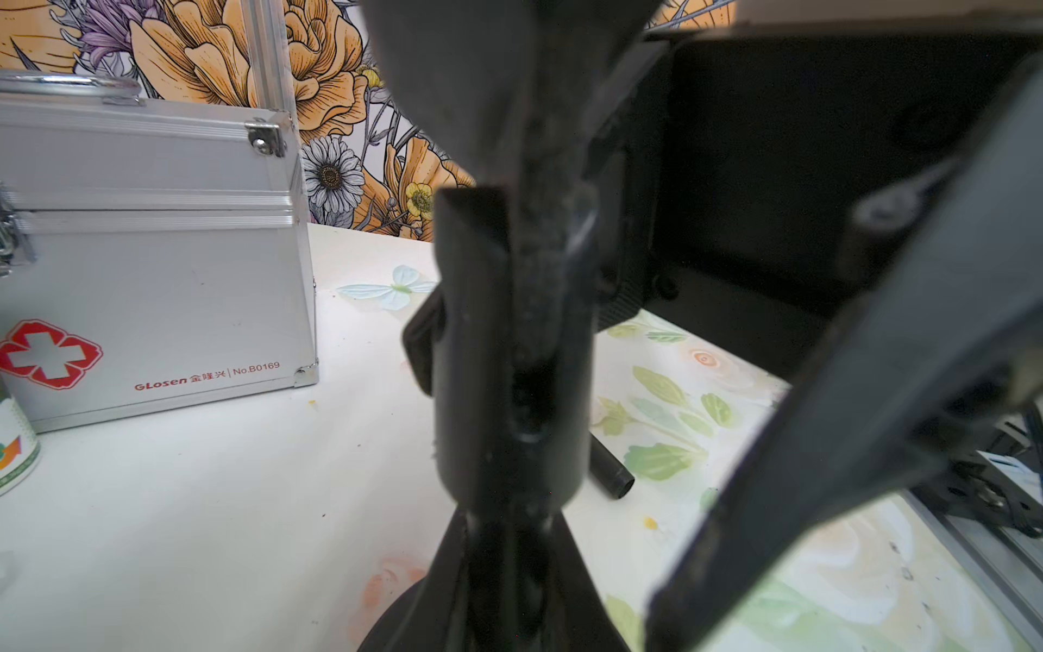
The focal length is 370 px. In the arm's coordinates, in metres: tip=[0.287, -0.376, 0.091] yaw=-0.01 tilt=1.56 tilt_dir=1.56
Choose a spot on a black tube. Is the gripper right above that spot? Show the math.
Black tube: pixel (610, 471)
Where the gripper would land: below the image
Error right in the image ≈ 0.070 m
Error up in the image ≈ 0.091 m
Image right, in the arm's axes = (cos(yaw), sin(yaw)) = (cos(-0.01), sin(-0.01)) = (1.000, -0.010)
Image up, in the arm's axes = (-sin(yaw), cos(yaw)) = (0.010, 1.000)
Move = error right × image right + error up × image up = 0.070 × (1.000, -0.010) + 0.091 × (0.010, 1.000) = (0.071, 0.090) m
Target = tip + move = (0.287, -0.376) + (0.071, 0.090) = (0.358, -0.286) m
Length of the move = √(0.071² + 0.090²) = 0.115 m
Lined up (within 0.02 m)? 0.115 ≥ 0.02, so no
